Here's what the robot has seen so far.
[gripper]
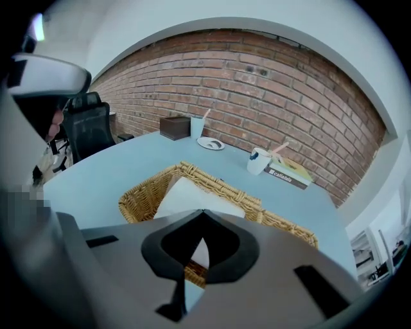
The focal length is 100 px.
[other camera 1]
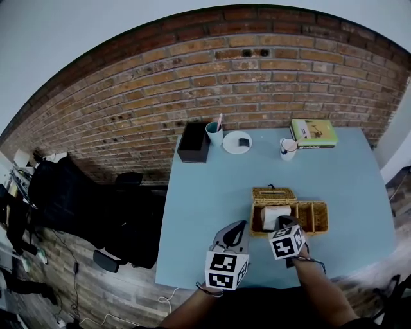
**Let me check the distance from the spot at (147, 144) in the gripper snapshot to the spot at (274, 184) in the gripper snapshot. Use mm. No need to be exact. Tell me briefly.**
Just about 575 mm.

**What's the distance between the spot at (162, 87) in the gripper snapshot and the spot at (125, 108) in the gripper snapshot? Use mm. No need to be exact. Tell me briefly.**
They're about 699 mm apart.

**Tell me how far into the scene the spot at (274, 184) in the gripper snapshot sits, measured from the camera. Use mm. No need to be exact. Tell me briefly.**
It's about 346 mm away.

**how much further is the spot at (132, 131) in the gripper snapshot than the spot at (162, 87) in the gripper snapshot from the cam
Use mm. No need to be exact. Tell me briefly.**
393 mm.

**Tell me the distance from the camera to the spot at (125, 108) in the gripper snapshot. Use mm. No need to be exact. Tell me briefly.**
I'd say 866 mm.

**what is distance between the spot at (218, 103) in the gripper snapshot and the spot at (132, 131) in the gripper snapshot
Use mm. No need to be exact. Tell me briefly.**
It comes to 1064 mm.

